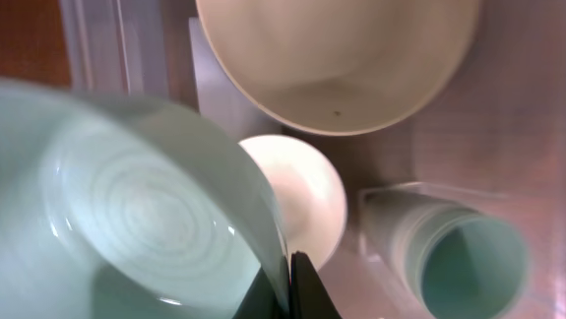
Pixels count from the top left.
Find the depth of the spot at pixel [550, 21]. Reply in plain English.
Looks like 0.326 m.

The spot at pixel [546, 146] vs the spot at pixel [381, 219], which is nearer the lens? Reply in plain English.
The spot at pixel [381, 219] is closer.

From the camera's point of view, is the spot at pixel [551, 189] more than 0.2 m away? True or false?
True

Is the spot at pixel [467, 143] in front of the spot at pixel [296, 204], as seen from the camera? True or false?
False

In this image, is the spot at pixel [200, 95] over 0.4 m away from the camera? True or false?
False

